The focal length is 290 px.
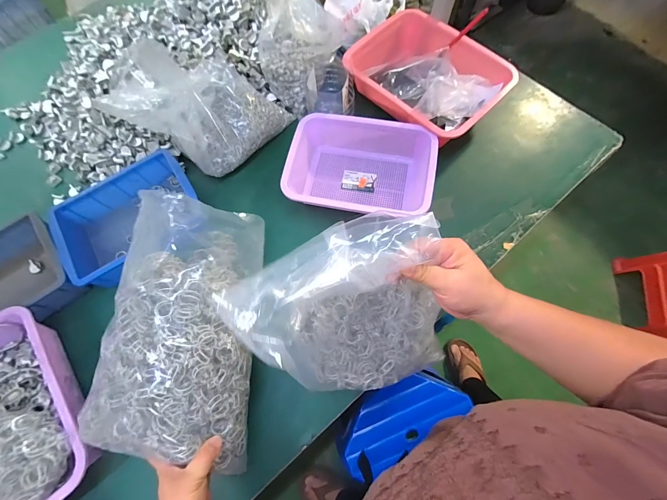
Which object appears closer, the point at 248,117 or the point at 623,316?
the point at 248,117

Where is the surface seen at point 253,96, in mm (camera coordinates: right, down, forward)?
(-158, -304, 576)

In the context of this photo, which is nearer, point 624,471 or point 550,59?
point 624,471

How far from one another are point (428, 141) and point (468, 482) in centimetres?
49.7

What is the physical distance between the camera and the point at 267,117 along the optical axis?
58.8 cm

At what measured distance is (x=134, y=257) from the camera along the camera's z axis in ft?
1.296

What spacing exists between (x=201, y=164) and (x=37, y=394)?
463 mm

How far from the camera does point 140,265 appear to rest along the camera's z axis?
39.4 cm

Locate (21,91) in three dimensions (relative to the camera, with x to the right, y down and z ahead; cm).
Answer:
(-87.0, -44.3, 81.4)

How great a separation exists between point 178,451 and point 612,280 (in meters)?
1.628

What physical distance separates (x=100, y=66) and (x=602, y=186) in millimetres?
1866

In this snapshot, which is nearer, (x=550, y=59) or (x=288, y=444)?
(x=288, y=444)

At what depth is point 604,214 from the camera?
4.350 feet

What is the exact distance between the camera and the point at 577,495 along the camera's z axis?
0.159 meters

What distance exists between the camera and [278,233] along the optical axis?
58.8 centimetres

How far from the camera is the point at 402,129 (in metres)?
0.551

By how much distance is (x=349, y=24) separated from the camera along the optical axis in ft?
2.110

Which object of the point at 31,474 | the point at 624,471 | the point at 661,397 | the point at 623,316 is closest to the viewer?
the point at 624,471

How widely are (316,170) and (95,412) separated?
1.697 ft

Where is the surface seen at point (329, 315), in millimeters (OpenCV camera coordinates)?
(-5, 93, 413)

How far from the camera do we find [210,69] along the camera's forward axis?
57.3 centimetres

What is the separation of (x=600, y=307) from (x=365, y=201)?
128.4 cm

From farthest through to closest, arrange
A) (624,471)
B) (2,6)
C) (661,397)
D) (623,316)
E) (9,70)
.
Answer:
(2,6), (623,316), (9,70), (661,397), (624,471)
